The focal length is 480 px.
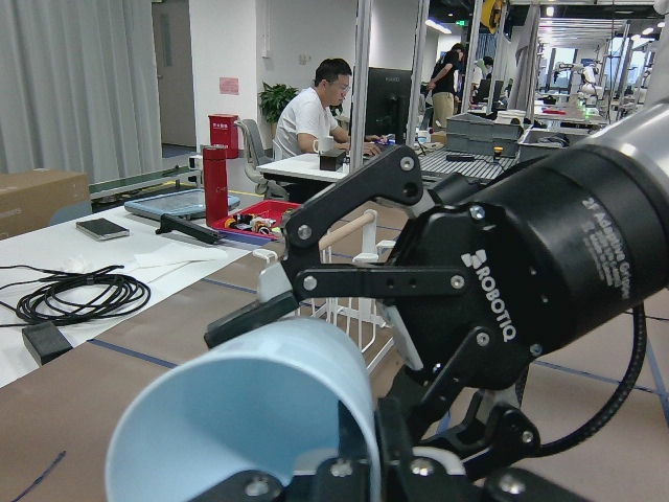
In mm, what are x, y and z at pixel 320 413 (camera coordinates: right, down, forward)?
(-7, 69, 208)

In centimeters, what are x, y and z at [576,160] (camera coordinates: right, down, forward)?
(9.9, -3.8, 20.0)

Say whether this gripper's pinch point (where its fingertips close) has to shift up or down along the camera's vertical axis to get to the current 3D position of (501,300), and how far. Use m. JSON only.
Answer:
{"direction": "up", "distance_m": 0.038}

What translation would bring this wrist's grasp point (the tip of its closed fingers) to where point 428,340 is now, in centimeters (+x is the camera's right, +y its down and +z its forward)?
(2.4, -2.3, 3.3)

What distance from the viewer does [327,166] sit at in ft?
7.283

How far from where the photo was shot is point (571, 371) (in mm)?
651

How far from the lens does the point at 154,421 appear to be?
0.169 meters

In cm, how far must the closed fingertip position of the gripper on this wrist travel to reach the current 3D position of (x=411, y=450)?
3.8

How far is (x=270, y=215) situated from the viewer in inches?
55.91

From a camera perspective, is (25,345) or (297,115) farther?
(297,115)

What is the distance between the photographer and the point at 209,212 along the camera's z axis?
134.3cm

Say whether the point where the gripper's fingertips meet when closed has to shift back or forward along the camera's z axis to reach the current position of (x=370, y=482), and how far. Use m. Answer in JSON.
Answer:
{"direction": "back", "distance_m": 0.038}

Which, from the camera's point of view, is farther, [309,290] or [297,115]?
[297,115]

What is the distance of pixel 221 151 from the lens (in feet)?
4.283

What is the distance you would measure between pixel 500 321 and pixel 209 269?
972 mm

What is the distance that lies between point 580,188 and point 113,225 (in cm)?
134.3

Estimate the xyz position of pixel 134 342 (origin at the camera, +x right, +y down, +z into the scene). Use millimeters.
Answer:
(-277, 122, 662)

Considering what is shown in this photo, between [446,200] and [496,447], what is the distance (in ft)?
0.340

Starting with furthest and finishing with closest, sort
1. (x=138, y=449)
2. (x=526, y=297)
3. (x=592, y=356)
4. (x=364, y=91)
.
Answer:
1. (x=364, y=91)
2. (x=592, y=356)
3. (x=526, y=297)
4. (x=138, y=449)

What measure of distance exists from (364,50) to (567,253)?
124.4cm

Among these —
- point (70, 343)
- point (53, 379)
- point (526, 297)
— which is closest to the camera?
point (526, 297)

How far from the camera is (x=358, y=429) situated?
0.438 ft

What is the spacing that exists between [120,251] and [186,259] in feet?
0.569

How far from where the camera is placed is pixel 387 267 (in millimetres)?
186

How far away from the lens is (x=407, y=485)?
0.355 ft

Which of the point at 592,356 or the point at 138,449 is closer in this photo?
the point at 138,449

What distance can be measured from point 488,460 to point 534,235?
0.095m
